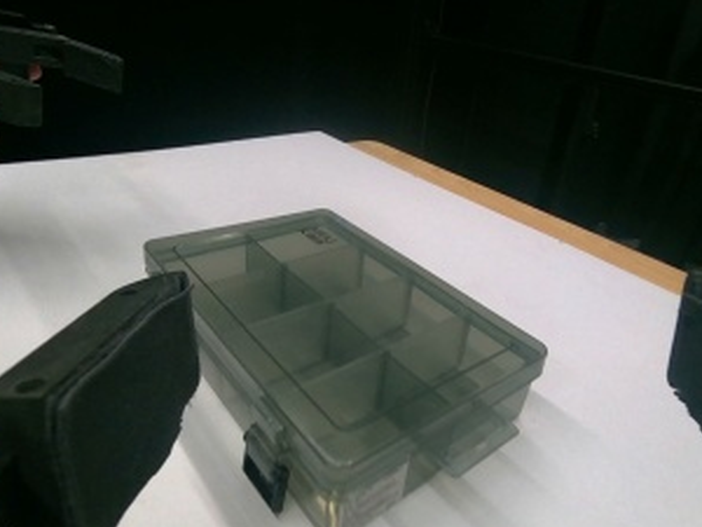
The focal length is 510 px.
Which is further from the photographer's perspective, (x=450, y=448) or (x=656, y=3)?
(x=656, y=3)

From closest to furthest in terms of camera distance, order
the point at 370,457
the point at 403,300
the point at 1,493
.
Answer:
the point at 1,493, the point at 370,457, the point at 403,300

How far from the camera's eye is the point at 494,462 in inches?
9.66

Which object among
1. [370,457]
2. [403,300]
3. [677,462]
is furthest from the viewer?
[403,300]

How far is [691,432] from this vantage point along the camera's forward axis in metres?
0.270

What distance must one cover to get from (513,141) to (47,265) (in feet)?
5.041

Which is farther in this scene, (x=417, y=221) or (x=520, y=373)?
(x=417, y=221)

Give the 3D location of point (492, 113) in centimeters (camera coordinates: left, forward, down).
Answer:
(-47.5, 166.7, -50.2)

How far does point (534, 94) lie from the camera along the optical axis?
5.077 feet

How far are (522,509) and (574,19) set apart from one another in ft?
5.577

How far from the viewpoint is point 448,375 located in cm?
24.7

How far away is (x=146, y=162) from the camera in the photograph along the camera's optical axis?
0.560 m

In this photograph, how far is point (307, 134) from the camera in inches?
27.90

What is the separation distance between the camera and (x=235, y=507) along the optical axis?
0.712ft

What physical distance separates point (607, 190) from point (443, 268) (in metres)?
1.737

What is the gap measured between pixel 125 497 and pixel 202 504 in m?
0.167

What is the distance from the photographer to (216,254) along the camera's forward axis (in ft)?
1.106

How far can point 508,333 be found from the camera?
26.2 centimetres

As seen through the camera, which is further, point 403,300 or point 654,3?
point 654,3

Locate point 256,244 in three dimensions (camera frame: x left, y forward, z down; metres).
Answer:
(0.062, 0.340, -0.012)

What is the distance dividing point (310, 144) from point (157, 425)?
626 millimetres

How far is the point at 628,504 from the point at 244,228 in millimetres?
268

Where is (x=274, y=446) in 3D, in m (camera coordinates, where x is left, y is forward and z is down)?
(0.029, 0.201, 0.071)
